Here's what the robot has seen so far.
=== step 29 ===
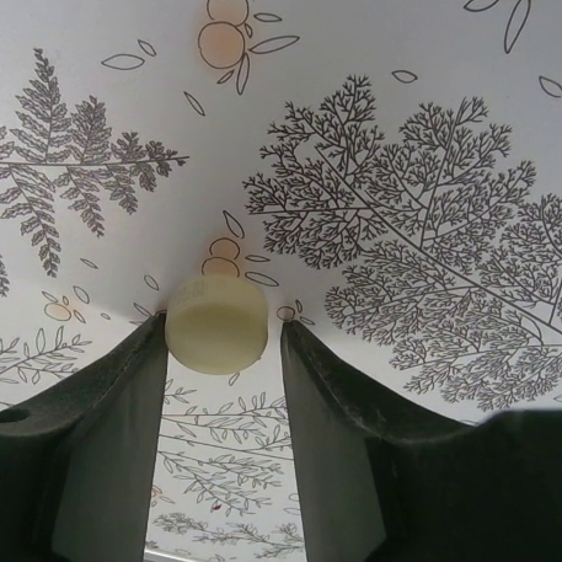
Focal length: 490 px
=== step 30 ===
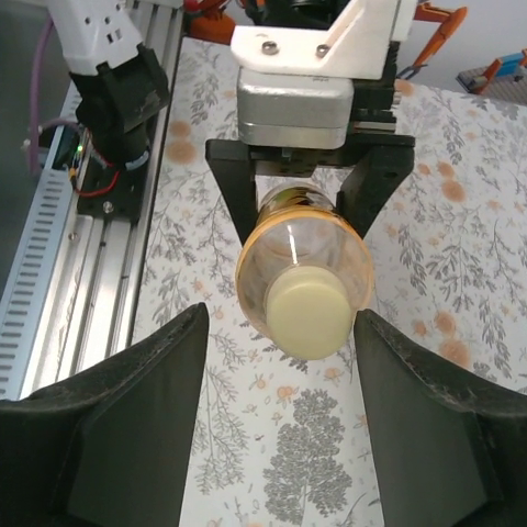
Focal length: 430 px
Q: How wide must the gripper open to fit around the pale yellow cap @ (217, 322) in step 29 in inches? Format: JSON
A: {"answer_in": 1}
